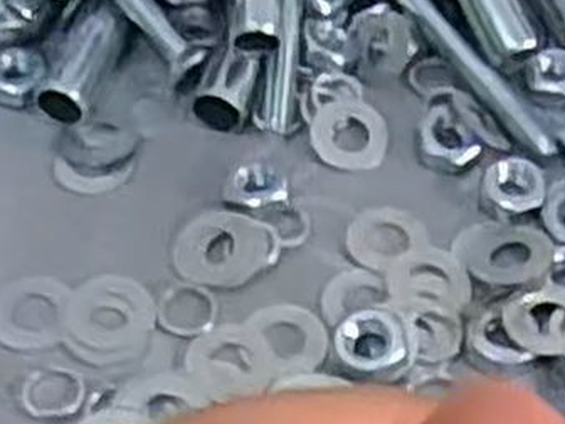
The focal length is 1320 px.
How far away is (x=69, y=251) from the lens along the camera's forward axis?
259 millimetres

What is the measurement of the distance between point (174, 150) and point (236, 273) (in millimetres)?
34

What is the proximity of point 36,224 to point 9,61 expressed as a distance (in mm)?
42

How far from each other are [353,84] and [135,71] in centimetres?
4.7

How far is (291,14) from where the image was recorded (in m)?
0.281

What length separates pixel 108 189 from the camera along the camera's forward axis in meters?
0.271

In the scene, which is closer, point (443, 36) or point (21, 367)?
point (21, 367)

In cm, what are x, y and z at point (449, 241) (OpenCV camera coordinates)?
(3.3, 0.6, 26.0)

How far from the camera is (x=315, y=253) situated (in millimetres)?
258

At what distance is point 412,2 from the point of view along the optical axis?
0.288 metres

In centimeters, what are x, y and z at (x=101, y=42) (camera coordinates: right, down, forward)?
(-3.9, -3.6, 28.5)

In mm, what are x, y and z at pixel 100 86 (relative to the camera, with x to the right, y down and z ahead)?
(-39, -27, 285)

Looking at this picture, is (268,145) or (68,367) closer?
(68,367)

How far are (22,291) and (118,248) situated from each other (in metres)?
0.020

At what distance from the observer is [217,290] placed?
0.827 feet

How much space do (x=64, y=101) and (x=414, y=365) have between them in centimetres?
9.2

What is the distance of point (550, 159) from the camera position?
0.272m

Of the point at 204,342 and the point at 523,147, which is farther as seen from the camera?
the point at 523,147

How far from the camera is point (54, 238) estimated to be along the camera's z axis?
0.261m

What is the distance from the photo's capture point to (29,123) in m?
0.279
